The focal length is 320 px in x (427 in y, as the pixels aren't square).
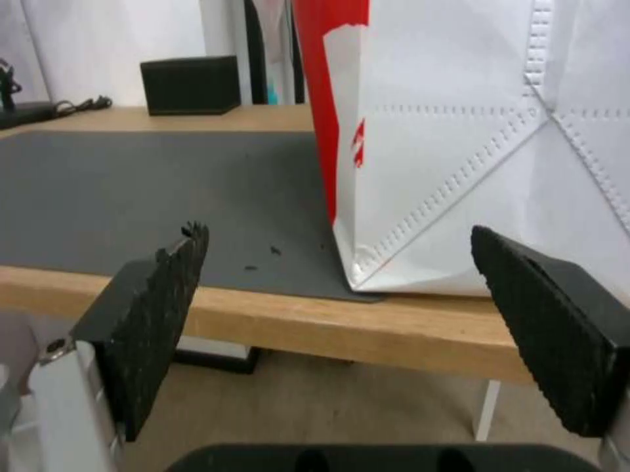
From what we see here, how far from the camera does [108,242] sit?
32.6 centimetres

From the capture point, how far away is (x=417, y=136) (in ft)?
0.697

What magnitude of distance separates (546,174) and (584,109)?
3.3 cm

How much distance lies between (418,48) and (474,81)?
3.8cm

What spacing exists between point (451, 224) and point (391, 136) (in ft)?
0.212

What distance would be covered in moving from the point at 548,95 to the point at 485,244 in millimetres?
127

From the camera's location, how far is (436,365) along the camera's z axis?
24.7 centimetres

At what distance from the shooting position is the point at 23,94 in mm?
937

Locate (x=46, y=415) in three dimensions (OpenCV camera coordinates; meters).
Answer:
(-0.053, 0.026, 0.063)

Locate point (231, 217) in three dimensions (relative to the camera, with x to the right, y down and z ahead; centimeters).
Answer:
(-9.2, -1.6, 35.2)

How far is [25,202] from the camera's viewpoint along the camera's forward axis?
41.1 centimetres

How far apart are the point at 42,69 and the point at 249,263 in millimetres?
1074

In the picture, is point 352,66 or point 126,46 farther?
point 126,46

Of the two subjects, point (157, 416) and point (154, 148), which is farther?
point (157, 416)

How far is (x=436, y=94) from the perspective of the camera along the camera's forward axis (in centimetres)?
20.2

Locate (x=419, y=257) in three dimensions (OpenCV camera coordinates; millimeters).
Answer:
(78, 11, 239)

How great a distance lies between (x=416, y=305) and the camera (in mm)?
255

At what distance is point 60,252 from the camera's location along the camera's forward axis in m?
0.315

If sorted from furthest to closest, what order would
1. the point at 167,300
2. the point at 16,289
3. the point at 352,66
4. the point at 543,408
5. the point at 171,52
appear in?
1. the point at 543,408
2. the point at 171,52
3. the point at 16,289
4. the point at 352,66
5. the point at 167,300

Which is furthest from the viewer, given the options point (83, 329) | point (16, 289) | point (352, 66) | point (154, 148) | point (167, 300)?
point (154, 148)

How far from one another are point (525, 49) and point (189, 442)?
119.7cm

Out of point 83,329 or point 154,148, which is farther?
point 154,148

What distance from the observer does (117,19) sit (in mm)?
859
